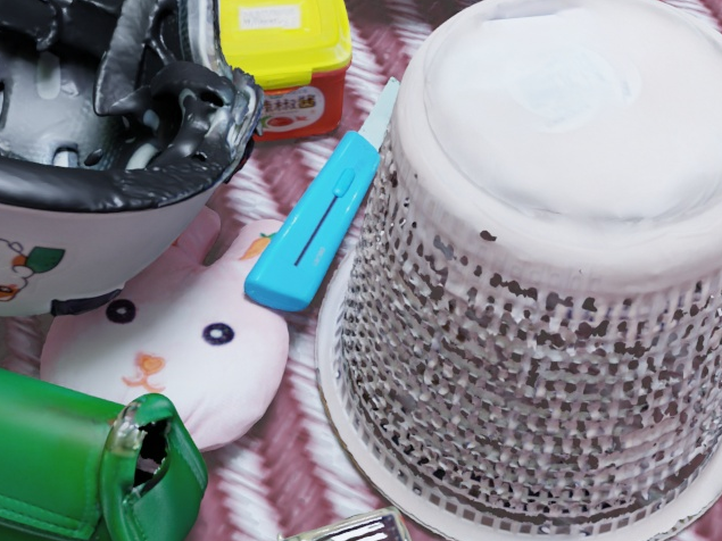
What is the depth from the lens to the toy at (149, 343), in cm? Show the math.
Edge pixels: (45, 338), (290, 338)
Physical size parallel to the image plane ≈ 12.6 cm
Size in the image = 290 - 45 = 245 px
Focal length ≈ 1040 px
Distance = focal length * physical size / size in the image = 1040 * 12.6 / 245 = 53.5 cm
